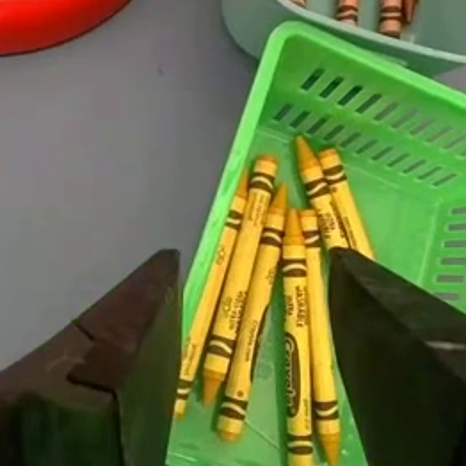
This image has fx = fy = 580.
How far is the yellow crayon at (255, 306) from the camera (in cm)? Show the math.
Actual size ≈ 9.2 cm
Endpoints: (226, 440), (283, 183)
Size in the image = √((283 - 226)² + (440 - 183)²) = 263 px
Depth = focal length · actual size / size in the image = 580 · 9.2 / 263 = 20.3 cm
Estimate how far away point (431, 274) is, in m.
0.226
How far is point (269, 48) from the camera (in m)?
0.171
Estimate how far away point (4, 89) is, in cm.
20.8
